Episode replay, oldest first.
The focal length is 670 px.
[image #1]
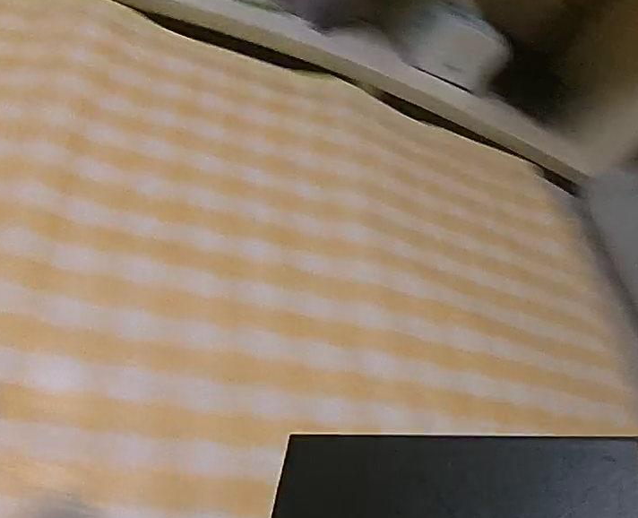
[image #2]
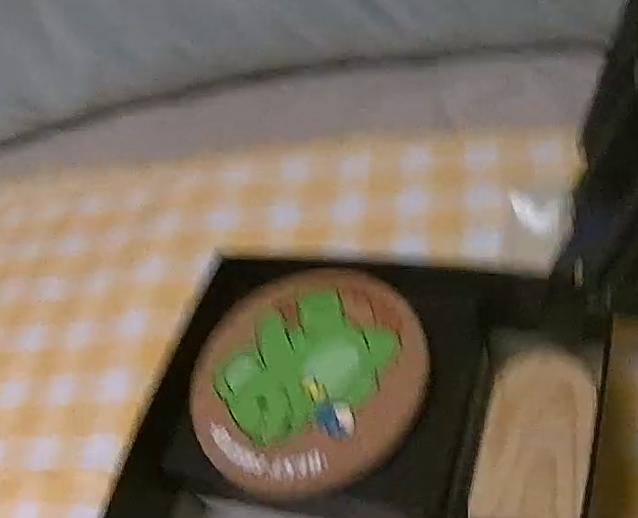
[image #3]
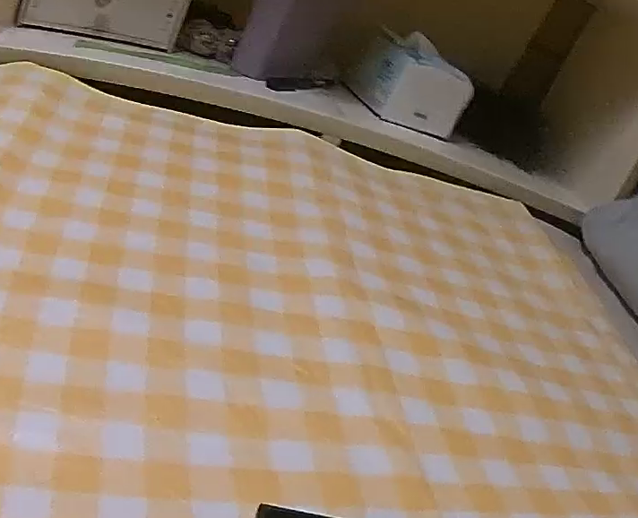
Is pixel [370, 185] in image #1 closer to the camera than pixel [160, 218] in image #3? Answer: nope
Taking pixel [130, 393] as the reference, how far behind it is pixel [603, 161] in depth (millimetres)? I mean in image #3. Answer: 452
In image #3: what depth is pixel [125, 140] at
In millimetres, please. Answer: 495
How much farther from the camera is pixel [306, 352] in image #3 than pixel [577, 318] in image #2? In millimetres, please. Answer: 115
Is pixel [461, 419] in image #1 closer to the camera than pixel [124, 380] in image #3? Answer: nope
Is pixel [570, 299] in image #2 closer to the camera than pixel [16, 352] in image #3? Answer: yep
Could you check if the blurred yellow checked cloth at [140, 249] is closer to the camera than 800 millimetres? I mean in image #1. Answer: yep
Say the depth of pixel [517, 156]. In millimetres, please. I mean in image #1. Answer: 752
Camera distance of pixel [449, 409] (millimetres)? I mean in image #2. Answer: 244
